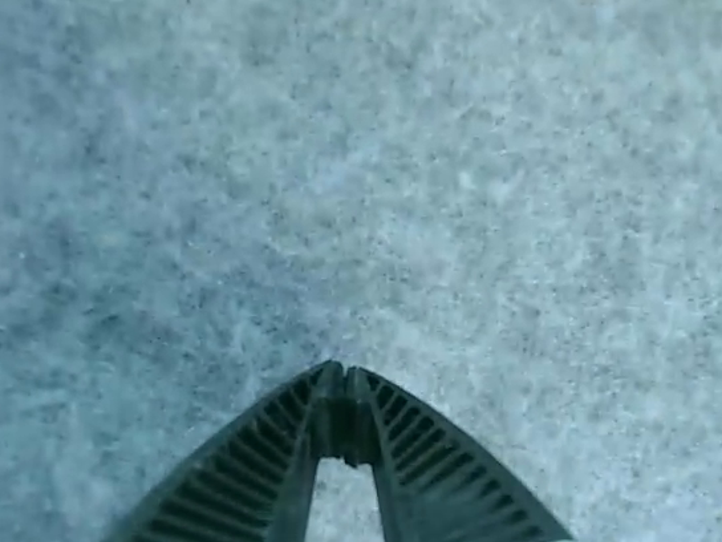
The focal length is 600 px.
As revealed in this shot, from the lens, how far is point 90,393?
0.13 m

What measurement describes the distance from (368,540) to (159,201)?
0.295 feet

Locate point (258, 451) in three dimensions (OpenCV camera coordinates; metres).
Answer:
(-0.017, 0.030, 0.100)

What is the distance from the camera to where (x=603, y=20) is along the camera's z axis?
15.3 cm

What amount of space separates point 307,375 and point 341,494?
0.03m

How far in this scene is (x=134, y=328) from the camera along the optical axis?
136 millimetres

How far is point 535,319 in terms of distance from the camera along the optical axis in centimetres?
14.3

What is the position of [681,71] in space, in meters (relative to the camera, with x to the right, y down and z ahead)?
(0.084, -0.052, 0.153)

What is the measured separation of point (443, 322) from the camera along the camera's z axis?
14.1cm

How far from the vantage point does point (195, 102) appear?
0.469 ft

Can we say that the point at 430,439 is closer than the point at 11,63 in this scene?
Yes

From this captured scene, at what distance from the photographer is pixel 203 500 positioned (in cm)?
8.9

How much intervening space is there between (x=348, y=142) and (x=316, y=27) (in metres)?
0.03

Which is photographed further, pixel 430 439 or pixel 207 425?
pixel 207 425

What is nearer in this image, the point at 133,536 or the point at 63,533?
the point at 133,536

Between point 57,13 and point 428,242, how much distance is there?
10.0 centimetres

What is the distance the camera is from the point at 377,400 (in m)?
0.11

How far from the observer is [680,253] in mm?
146

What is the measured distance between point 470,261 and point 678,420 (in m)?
0.06

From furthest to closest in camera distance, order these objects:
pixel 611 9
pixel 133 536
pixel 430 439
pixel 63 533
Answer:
1. pixel 611 9
2. pixel 63 533
3. pixel 430 439
4. pixel 133 536

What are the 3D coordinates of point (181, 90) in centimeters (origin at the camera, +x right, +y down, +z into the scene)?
(-4.2, -4.2, 14.3)

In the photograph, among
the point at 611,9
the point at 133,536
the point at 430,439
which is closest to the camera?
the point at 133,536

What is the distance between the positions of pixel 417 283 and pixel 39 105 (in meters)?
0.09
